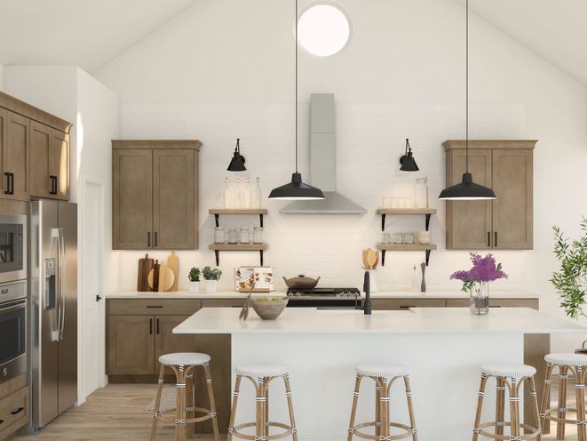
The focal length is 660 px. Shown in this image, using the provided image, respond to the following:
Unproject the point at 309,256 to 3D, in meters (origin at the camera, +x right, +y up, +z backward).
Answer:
(0.18, -0.40, -7.38)

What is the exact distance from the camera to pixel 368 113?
7.40 meters

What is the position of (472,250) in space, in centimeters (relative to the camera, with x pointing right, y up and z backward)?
(195, -32, -714)

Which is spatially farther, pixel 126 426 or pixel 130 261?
pixel 130 261

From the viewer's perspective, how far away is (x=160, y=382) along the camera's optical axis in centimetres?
472

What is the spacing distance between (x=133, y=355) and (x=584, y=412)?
4.31 m

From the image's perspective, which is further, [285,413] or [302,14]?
[302,14]

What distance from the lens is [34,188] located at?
204 inches

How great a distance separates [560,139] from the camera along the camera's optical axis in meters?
7.38

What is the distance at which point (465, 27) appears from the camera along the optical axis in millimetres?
7380

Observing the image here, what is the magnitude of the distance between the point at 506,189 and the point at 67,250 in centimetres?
440

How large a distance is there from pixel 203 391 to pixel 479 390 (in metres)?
1.99

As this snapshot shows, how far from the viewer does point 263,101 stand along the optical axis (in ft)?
24.4

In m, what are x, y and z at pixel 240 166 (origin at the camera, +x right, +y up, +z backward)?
(-0.54, 0.54, -6.72)

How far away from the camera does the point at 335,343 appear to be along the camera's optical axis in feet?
15.3

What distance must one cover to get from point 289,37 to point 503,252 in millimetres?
3386

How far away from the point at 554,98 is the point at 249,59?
3.45 m

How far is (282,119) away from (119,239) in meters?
2.20

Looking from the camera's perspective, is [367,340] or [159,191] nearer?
[367,340]

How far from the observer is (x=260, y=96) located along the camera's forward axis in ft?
24.4

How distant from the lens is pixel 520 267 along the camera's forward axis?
7280mm
